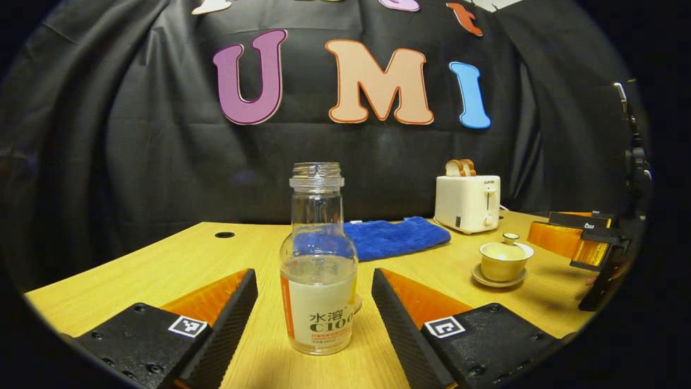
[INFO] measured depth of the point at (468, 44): 25.8 inches
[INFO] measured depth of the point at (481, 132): 27.1 inches
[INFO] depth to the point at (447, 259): 14.3 inches
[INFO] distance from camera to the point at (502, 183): 28.0 inches
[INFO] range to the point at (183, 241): 17.0 inches
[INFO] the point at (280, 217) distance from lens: 24.6 inches
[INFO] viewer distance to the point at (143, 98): 17.4 inches
